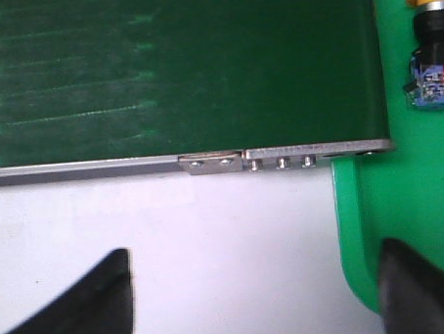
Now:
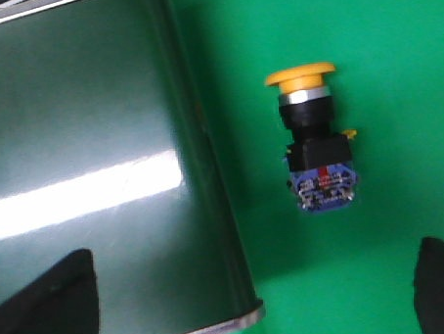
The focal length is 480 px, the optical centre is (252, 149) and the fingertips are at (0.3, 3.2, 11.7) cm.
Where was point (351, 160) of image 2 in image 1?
out of view
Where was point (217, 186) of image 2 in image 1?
[374, 39]
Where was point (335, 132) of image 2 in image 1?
out of view
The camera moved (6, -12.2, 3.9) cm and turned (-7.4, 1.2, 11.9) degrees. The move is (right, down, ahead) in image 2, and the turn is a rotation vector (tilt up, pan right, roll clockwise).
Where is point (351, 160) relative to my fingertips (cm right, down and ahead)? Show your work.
Match in image 1: out of view, so can't triangulate
Depth by eye ≈ 25.2 cm
Right of the camera = (x - centre x) · depth / focal length = (351 - 252) · 25.2 / 480 = 5.2 cm
Down from the camera = (y - centre y) · depth / focal length = (160 - 149) · 25.2 / 480 = 0.6 cm
From the fingertips = (right, down, depth) - fingertips = (5.2, 0.6, 25.2) - (0.3, 3.2, 11.7) = (4.9, -2.6, 13.5) cm
Between the fingers? no
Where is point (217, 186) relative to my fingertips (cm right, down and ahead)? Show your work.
Match in image 1: (374, 39)
Lens distortion: small
With the camera's turn undone = (374, 39) rotated by (7.4, -1.2, -11.9) degrees = (336, -51)
Parallax in y = -51 - 186 = -237 px
Pixels from centre = -51 - 149 = -200 px
Depth = (focal length · move down - pixels from centre · move ahead) / parallax = (480 · (-12.2) - (-200) · 3.9) / (-237) = (-5856 - (-780)) / (-237) = -5076 / (-237) = 21.4 cm
Right of the camera = (x - centre x) · depth / focal length = (217 - 252) · 21.4 / 480 = -1.6 cm
Down from the camera = (y - centre y) · depth / focal length = (186 - 149) · 21.4 / 480 = 1.6 cm
From the fingertips = (right, down, depth) - fingertips = (-1.6, 1.6, 21.4) - (0.3, 3.2, 11.7) = (-1.9, -1.6, 9.7) cm
Between the fingers? no
